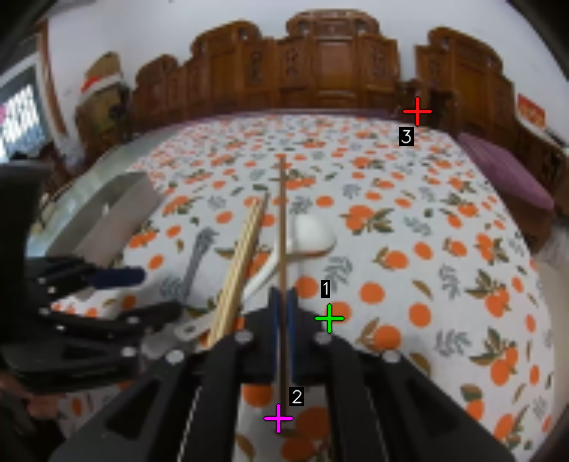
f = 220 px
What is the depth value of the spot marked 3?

around 48.9 cm

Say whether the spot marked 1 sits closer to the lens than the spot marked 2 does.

nope

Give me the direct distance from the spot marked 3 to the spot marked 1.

around 67.6 cm

